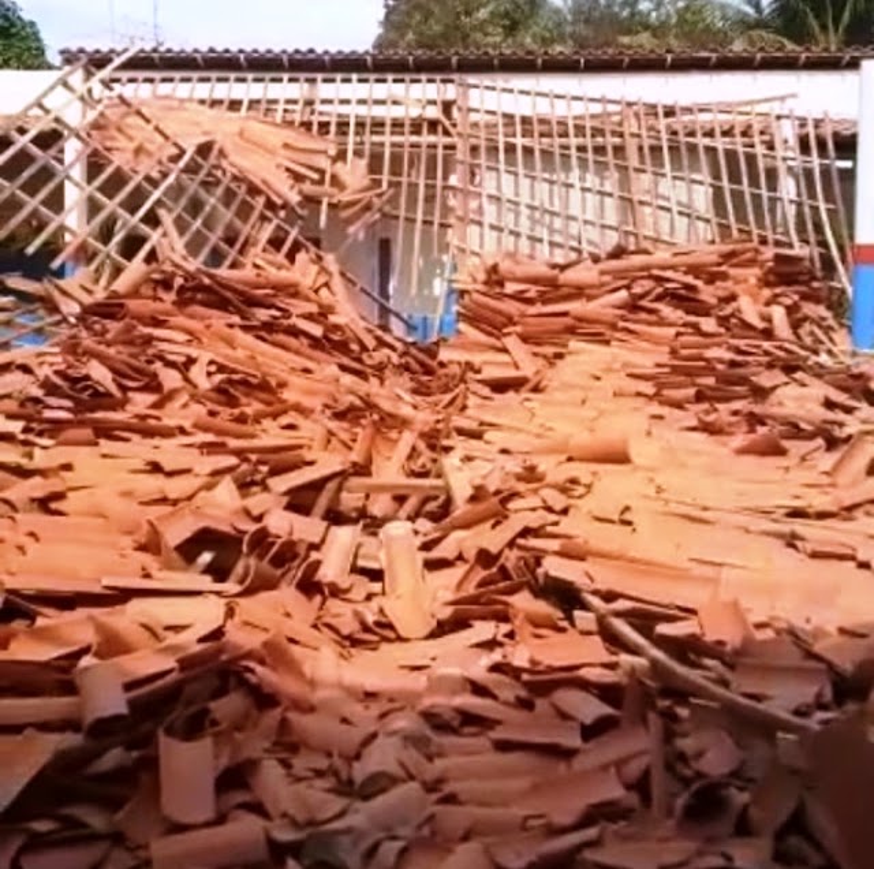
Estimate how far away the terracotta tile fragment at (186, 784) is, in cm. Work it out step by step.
Opposite edges: (187, 740), (186, 825)
Real size ≈ 16.7 cm
Apparent size = √((187 - 186)² + (825 - 740)²) = 85 px
Focal length ≈ 1470 px
Depth = focal length × real size / apparent size = 1470 × 16.7 / 85 = 288.8 cm
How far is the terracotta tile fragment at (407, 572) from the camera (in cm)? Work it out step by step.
Opposite edges: (398, 520), (412, 639)
Real size ≈ 34.0 cm
Apparent size = √((412 - 398)² + (639 - 520)²) = 120 px
Depth = focal length × real size / apparent size = 1470 × 34.0 / 120 = 416.5 cm
